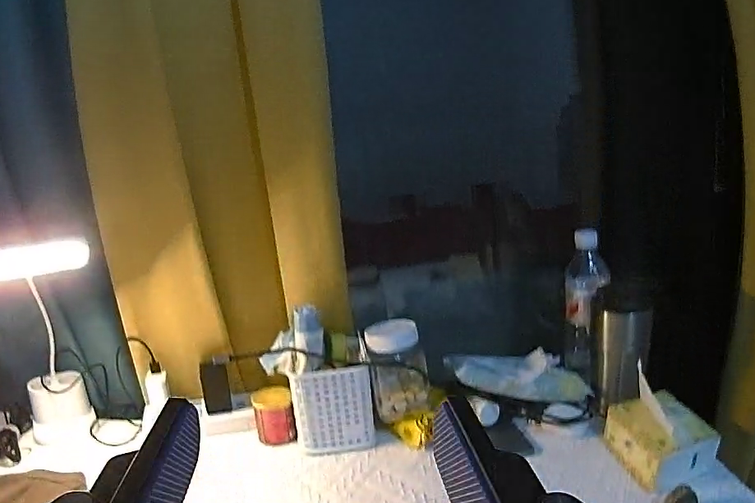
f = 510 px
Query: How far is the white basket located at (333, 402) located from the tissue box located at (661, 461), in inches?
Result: 15.1 inches
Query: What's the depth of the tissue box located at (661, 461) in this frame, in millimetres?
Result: 391 millimetres
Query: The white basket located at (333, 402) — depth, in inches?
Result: 23.3 inches
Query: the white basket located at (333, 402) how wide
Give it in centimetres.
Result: 9.4 centimetres
